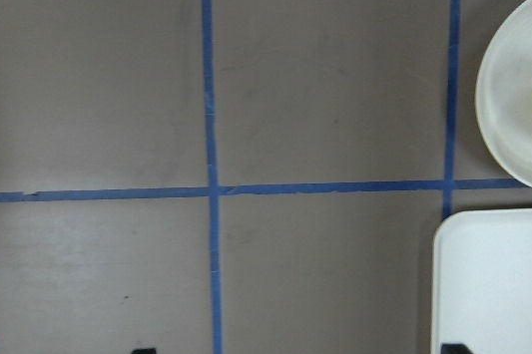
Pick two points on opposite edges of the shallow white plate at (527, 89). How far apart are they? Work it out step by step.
Real size ≈ 17.0 cm
Endpoints: (527, 0), (527, 183)
Size in pixels = 183 - 0 = 183 px
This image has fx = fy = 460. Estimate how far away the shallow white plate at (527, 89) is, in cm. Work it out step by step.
Depth = focal length * real size / size in pixels = 460 * 17.0 / 183 = 42.7 cm
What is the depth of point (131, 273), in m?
0.483
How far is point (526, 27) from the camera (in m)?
0.441
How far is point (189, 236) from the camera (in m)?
0.477
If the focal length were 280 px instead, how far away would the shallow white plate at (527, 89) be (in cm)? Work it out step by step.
Depth = focal length * real size / size in pixels = 280 * 17.0 / 183 = 26.0 cm
